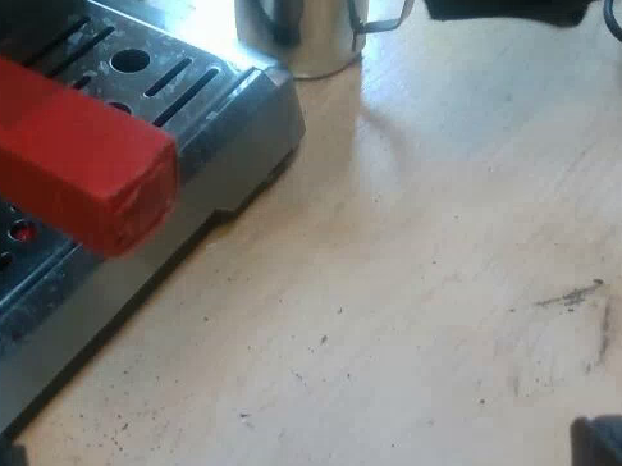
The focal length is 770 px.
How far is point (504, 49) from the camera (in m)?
0.487
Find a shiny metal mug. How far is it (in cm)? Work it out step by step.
Position in the image: (306, 22)
Endpoints: (237, 27), (397, 27)
Apparent size = 397 - 237 = 160 px
Actual size ~ 9.8 cm
Depth = focal length * actual size / apparent size = 770 * 9.8 / 160 = 47.2 cm
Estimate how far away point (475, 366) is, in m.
0.343
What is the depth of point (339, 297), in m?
0.367
